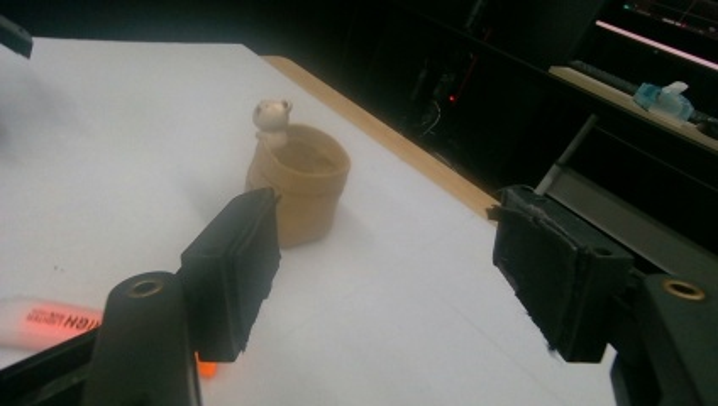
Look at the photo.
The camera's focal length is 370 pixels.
Operator: Given 87 cm, is the surface at column 392, row 88 nearer the camera than that?
Robot: no
Operator: Can you tell how far the surface at column 219, row 90 is from the camera (cm)? Round it.
Robot: 49 cm
Operator: how far away is the surface at column 712, row 156 from the camera in this shot
I need it in cm. Round it.
Robot: 84 cm
Operator: Next, the distance between the surface at column 219, row 90 and the surface at column 124, row 300. I need it in cm. Round it.
Robot: 49 cm
Operator: What distance separates the surface at column 124, row 300 from the camera (cm)? Round it.
Robot: 6 cm
Operator: I want to know how far the surface at column 63, row 117 is from the camera. I need it in cm. Round it.
Robot: 35 cm
Operator: From this vantage point, how far off is the surface at column 109, row 93 (cm)? Round it.
Robot: 41 cm
Operator: What's the length of the vector from the surface at column 712, row 156 to the surface at column 585, row 117 (cm)? Round it.
Robot: 62 cm
